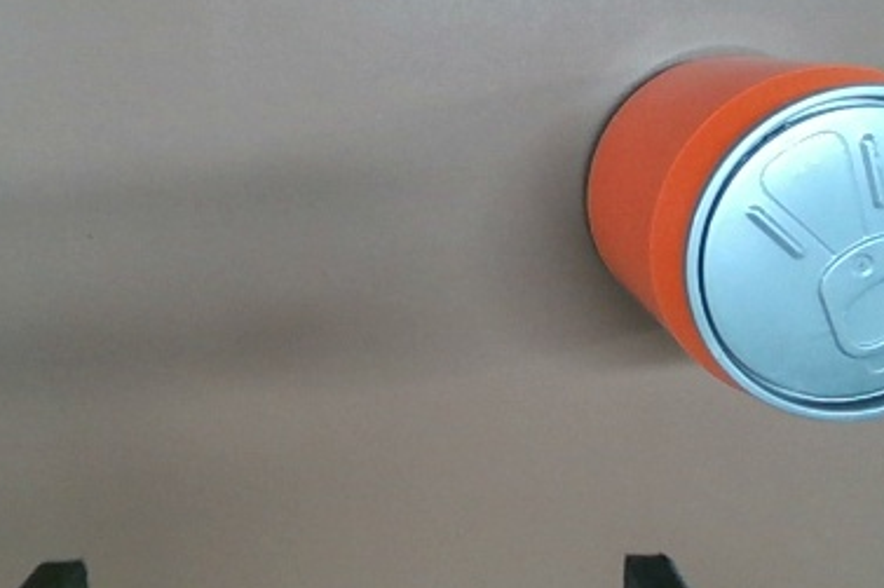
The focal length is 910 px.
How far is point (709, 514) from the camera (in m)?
0.68
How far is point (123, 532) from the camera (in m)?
0.69
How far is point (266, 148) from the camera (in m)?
0.62
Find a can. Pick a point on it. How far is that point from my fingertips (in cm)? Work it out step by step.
Where the fingertips would meet: at (358, 570), depth ≈ 16.4 cm
Can: at (817, 223), depth ≈ 42.4 cm
Ahead = object depth - fingertip depth = 42.4 - 16.4 = 26.0 cm
Right of the fingertips ≈ 19.8 cm
Down from the fingertips ≈ -6.8 cm
Distance = sqrt(ahead^2 + right^2 + down^2) = sqrt(26.0^2 + 19.8^2 + (-6.8)^2) = 33.4 cm
